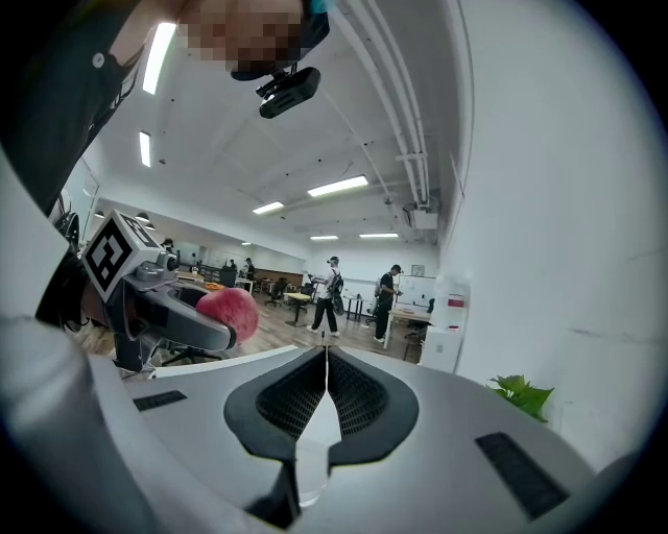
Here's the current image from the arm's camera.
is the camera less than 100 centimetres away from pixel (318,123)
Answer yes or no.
no
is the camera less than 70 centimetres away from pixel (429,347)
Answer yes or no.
no
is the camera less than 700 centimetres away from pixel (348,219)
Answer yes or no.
yes
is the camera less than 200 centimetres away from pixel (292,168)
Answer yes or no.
no
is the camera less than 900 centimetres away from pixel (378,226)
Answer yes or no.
yes
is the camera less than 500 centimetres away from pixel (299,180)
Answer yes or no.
yes
